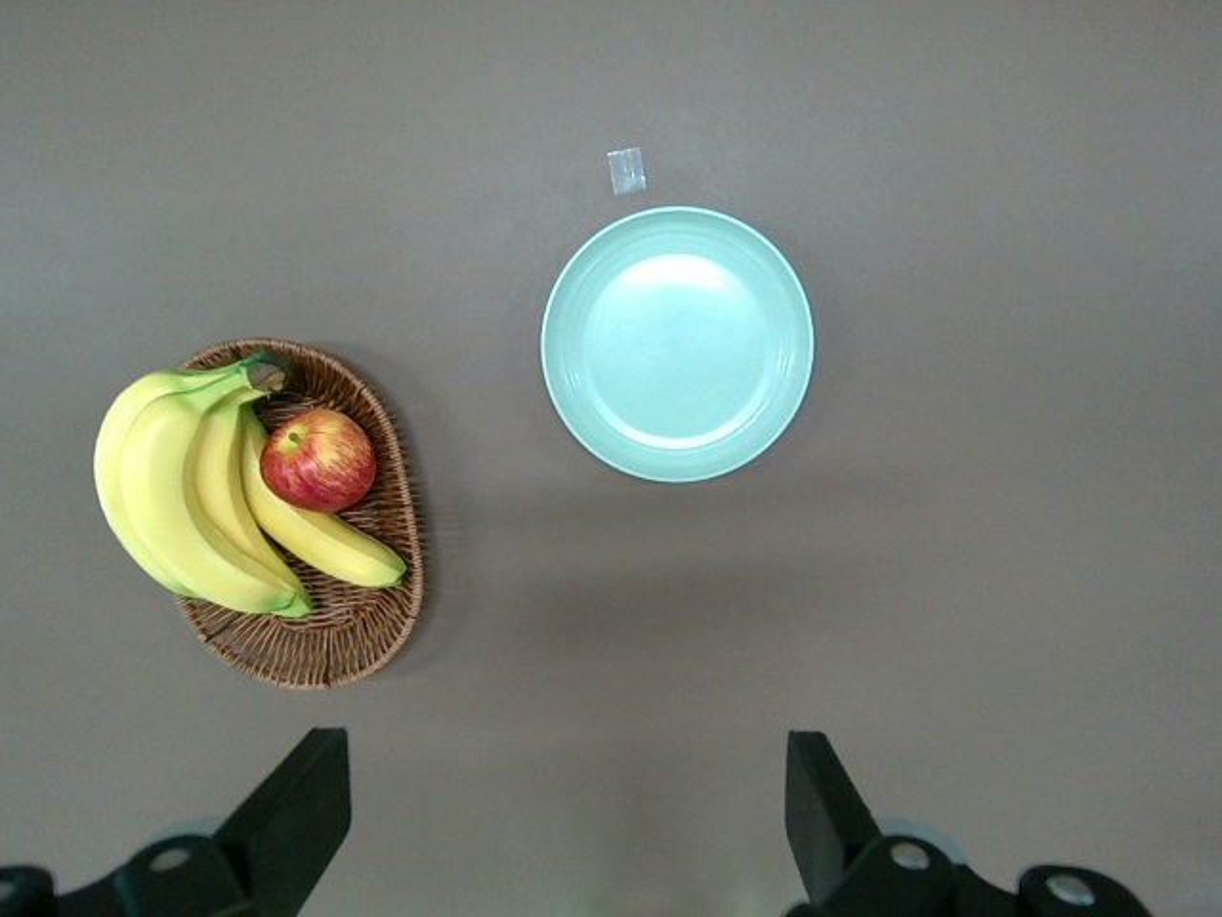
**Question:** To line the small tag at (625, 163) up horizontally with the red-yellow apple in the image, which way should it not slide, left or right?
**Answer:** right

**Question:** If the photo were cut vertically halfway between the red-yellow apple and the small tag at (625, 163), would the red-yellow apple be on the right or left piece?
**Answer:** left

**Question:** Which would less easily pass through a narrow gap, the red-yellow apple or the pale mint-green plate at (676, 344)?
**Answer:** the pale mint-green plate

